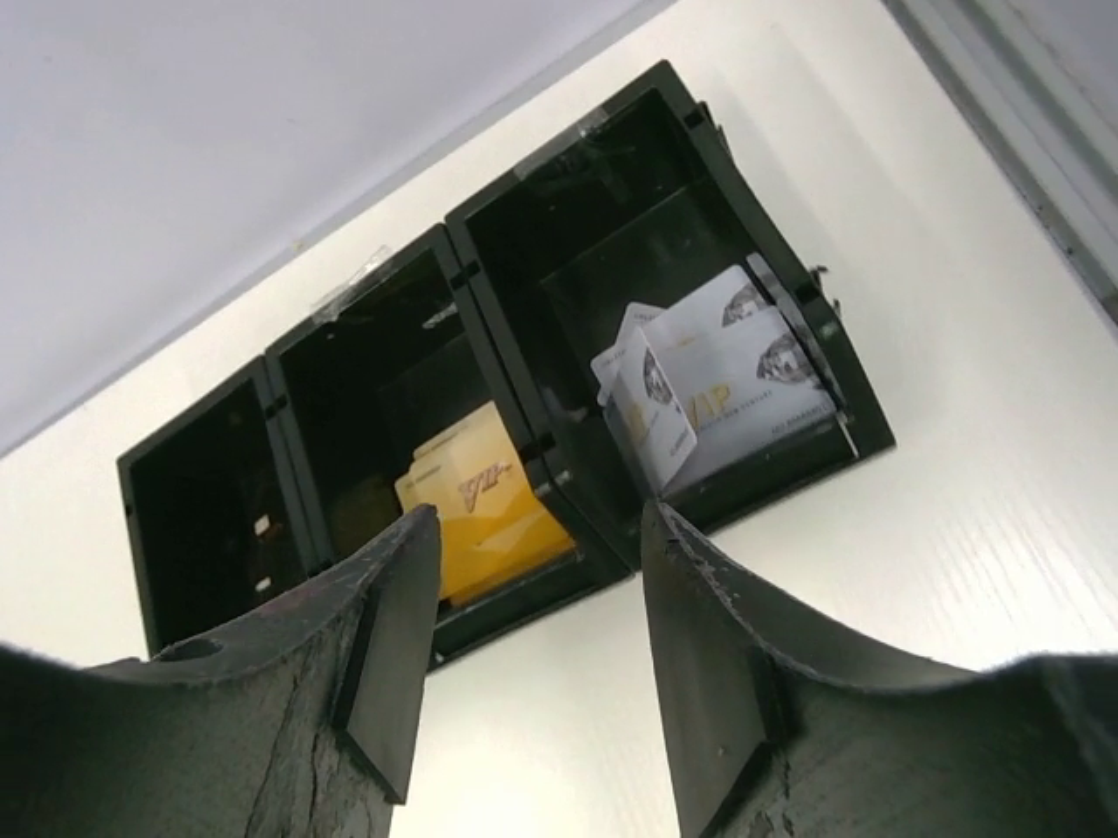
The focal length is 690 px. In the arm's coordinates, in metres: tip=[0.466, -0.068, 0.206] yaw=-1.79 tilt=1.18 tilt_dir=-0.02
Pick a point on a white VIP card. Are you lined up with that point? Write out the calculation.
White VIP card: at (661, 435)
Where the gripper would land if lowered vertically: (723, 567)
Gap right in the image ≈ -0.012 m
Gap up in the image ≈ 0.052 m
Image right, in the arm's axes = (cos(yaw), sin(yaw)) = (cos(-1.79), sin(-1.79)) = (-0.217, -0.976)
Image up, in the arm's axes = (-sin(yaw), cos(yaw)) = (0.976, -0.217)
Move = gap right × image right + gap up × image up = -0.012 × (-0.217, -0.976) + 0.052 × (0.976, -0.217) = (0.053, 0.000) m
Goal = tip + move = (0.466, -0.068) + (0.053, 0.000) = (0.519, -0.068) m
Length of the move = √(0.053² + 0.000²) = 0.053 m
Lined up (within 0.02 m)? 0.053 ≥ 0.02, so no
